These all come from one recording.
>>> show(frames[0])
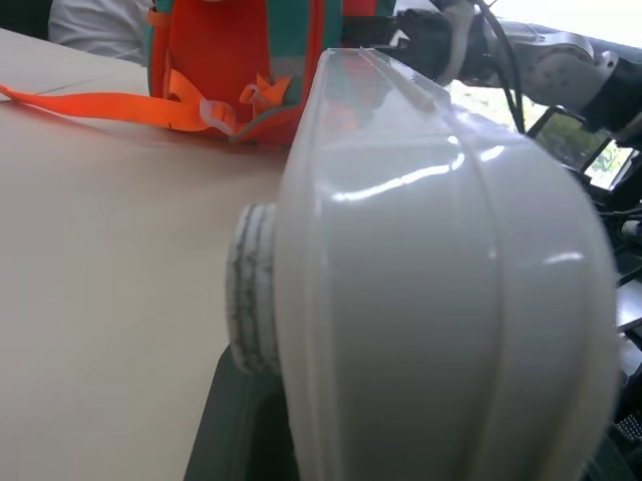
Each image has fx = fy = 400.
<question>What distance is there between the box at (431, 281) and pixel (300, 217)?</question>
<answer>The distance of the box at (431, 281) from pixel (300, 217) is about 19 mm.</answer>
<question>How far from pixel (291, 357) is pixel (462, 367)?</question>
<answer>The distance from pixel (462, 367) to pixel (291, 357) is 22 mm.</answer>
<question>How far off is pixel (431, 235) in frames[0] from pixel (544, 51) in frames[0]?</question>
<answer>Pixel (431, 235) in frames[0] lies at a distance from pixel (544, 51) in frames[0] of about 363 mm.</answer>
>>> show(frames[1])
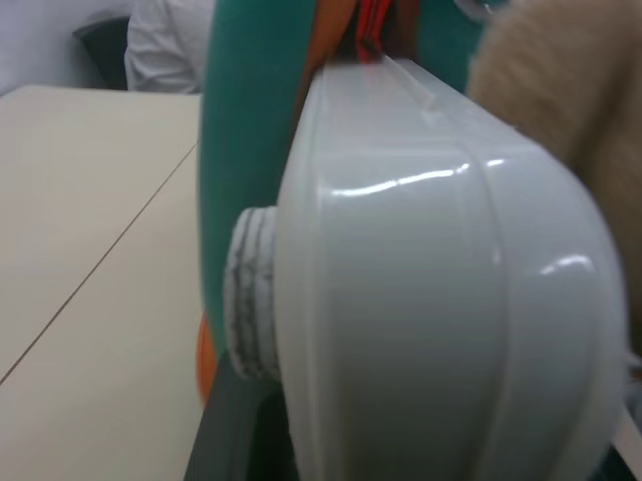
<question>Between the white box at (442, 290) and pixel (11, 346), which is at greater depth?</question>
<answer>Between the white box at (442, 290) and pixel (11, 346), the one lying at greater depth is pixel (11, 346).</answer>
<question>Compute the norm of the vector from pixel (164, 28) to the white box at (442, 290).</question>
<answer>distance from pixel (164, 28) to the white box at (442, 290) is roughly 1064 mm</answer>
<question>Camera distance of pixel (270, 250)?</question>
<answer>The estimated depth of pixel (270, 250) from the camera is 51 mm.</answer>
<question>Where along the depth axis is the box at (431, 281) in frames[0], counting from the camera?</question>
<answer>Measured from the camera, the box at (431, 281) in frames[0] is 50 mm away.</answer>
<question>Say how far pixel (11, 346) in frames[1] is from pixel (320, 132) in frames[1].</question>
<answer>The segment joining pixel (11, 346) in frames[1] and pixel (320, 132) in frames[1] has a length of 359 mm.</answer>
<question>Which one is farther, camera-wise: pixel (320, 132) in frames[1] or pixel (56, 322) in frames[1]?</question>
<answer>Between pixel (320, 132) in frames[1] and pixel (56, 322) in frames[1], the one lying at greater depth is pixel (56, 322) in frames[1].</answer>
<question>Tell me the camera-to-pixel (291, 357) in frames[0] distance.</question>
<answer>From where the picture was taken, pixel (291, 357) in frames[0] is about 51 mm away.</answer>
